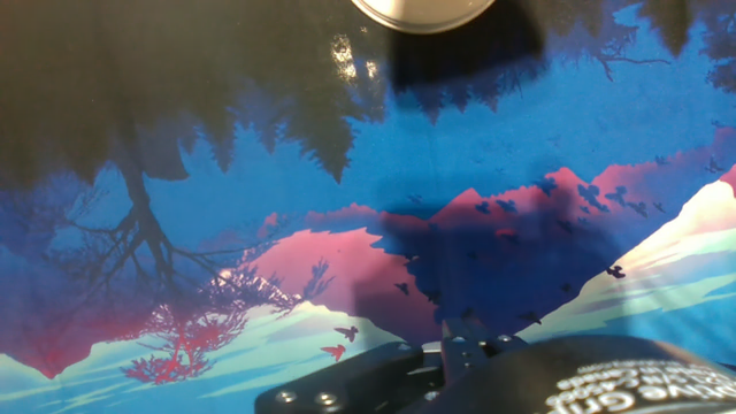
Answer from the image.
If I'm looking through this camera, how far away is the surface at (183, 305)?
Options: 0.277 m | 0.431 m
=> 0.431 m
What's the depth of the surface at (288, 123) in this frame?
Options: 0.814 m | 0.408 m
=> 0.408 m
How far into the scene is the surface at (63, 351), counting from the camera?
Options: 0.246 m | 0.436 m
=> 0.436 m
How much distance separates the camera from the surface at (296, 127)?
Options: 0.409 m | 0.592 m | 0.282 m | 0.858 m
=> 0.409 m
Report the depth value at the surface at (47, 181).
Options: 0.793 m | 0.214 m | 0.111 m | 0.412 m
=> 0.412 m
